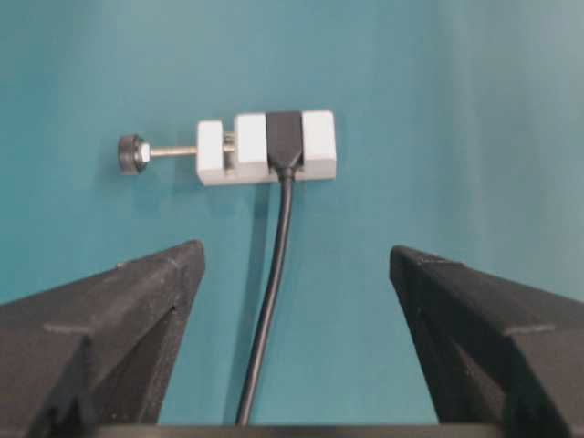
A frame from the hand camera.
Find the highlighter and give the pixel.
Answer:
No highlighter in view, so I can't say.
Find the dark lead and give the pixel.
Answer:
(275, 274)
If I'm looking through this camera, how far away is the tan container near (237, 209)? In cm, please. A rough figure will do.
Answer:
I can't answer that: there isn't a tan container in the photo.
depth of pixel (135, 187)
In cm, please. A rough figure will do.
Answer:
Somewhere near 29 cm.
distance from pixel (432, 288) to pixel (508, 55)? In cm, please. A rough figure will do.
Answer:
Around 23 cm.
